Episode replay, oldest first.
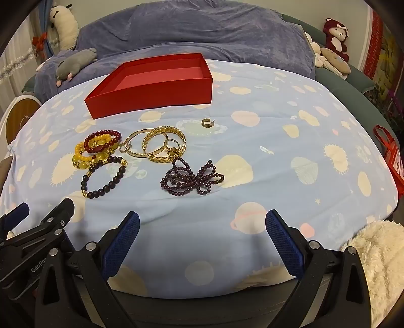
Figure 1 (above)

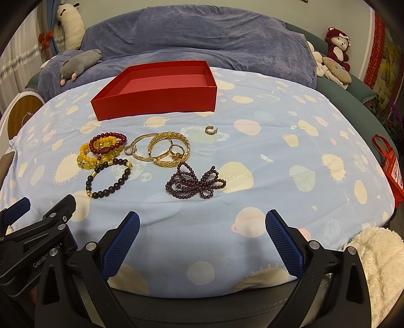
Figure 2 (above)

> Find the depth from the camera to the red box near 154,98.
That's 0.24 m.
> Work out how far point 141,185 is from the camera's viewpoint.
About 0.17 m from the camera.
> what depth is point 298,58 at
0.84 m.
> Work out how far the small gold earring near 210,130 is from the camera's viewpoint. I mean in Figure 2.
Roughly 0.24 m from the viewpoint.
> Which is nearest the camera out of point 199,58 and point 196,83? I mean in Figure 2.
Point 196,83 is closer.
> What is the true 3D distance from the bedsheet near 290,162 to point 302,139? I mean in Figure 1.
I get 0.07 m.
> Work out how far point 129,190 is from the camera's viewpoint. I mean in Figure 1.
About 0.16 m.
